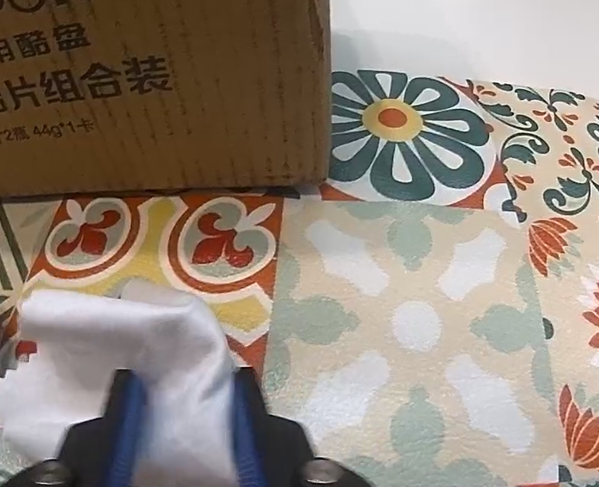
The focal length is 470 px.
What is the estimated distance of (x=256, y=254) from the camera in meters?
0.16

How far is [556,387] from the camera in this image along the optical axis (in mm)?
126

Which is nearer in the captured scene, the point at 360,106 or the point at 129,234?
the point at 129,234

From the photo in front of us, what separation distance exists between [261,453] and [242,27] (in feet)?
0.34

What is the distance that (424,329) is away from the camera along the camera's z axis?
5.50 inches

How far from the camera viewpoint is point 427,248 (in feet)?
0.52

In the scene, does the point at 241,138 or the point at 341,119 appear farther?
the point at 341,119

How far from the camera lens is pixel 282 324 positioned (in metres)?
0.14

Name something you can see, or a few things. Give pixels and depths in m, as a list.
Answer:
- white cloth (131, 345): 0.106 m

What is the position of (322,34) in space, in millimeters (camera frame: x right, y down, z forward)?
(9, -57, 121)

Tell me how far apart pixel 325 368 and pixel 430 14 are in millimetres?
247

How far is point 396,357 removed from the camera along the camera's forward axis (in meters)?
0.13

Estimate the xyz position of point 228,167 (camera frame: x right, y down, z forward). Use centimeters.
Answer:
(-2.4, -2.6, 16.0)

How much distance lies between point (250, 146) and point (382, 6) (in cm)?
19.4

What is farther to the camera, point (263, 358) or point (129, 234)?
point (129, 234)

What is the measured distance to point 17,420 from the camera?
106 mm

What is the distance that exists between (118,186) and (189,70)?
0.202 ft

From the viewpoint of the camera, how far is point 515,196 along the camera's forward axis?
174mm
